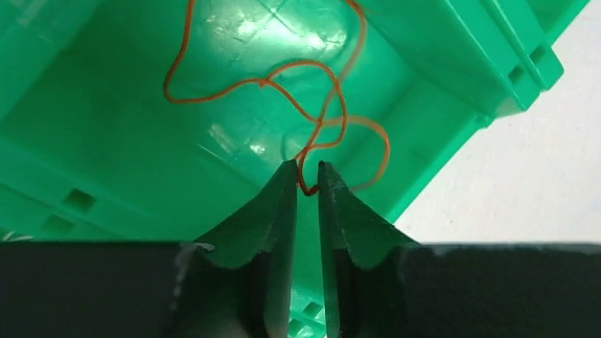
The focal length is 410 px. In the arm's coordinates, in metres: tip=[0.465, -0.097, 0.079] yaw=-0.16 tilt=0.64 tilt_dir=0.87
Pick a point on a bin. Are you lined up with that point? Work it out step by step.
Bin: pixel (78, 106)
Going straight down, the gripper lands at: (266, 122)
Error right in the image: about -0.071 m
Error up in the image: about 0.027 m
Image right, in the arm's axes = (cos(yaw), sin(yaw)) = (cos(-0.16), sin(-0.16)) = (0.987, -0.159)
Image up, in the arm's axes = (-sin(yaw), cos(yaw)) = (0.159, 0.987)
Move = error right * image right + error up * image up = -0.071 * (0.987, -0.159) + 0.027 * (0.159, 0.987) = (-0.066, 0.038) m
Target = tip + move = (0.465, -0.097) + (-0.066, 0.038) = (0.399, -0.059) m
Length of the move = sqrt((-0.066)^2 + 0.038^2) = 0.076 m
Lined up (within 0.02 m)? 0.076 >= 0.02, so no
